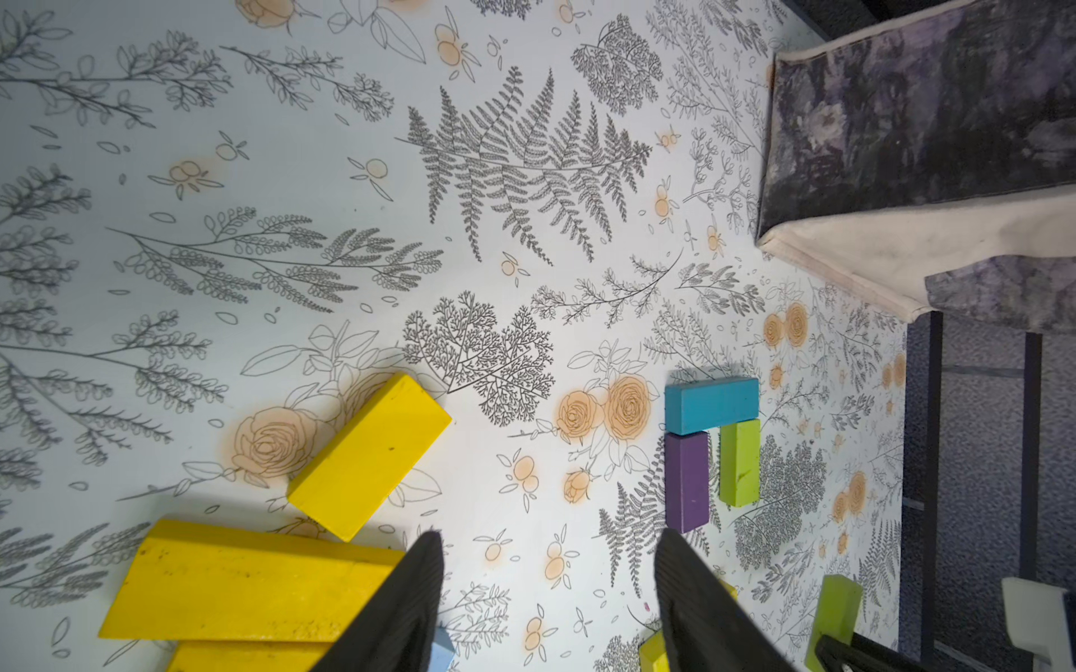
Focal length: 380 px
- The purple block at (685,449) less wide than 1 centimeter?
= no
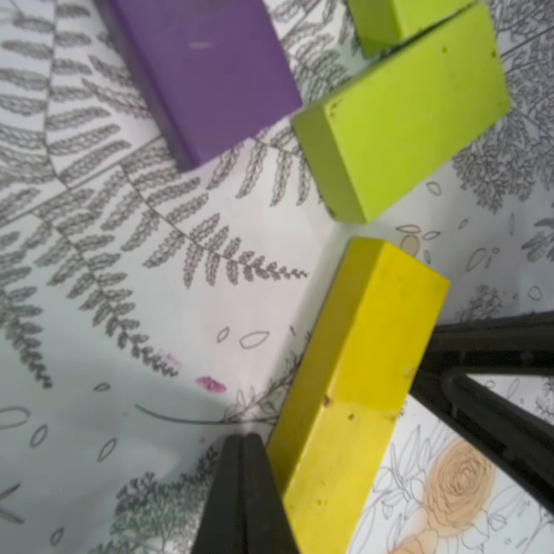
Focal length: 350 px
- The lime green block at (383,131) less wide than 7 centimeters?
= yes
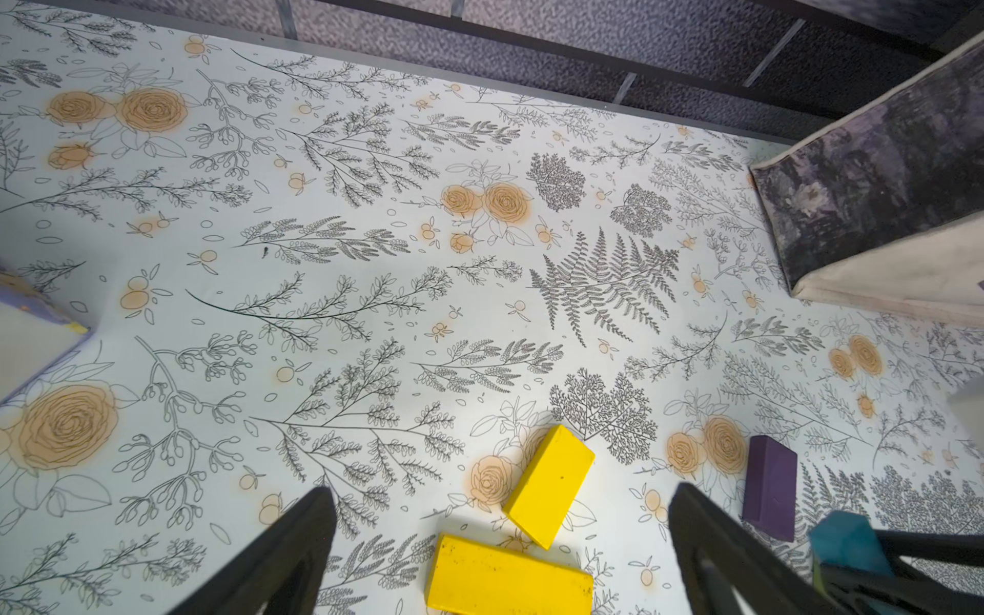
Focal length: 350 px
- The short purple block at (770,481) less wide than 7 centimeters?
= yes
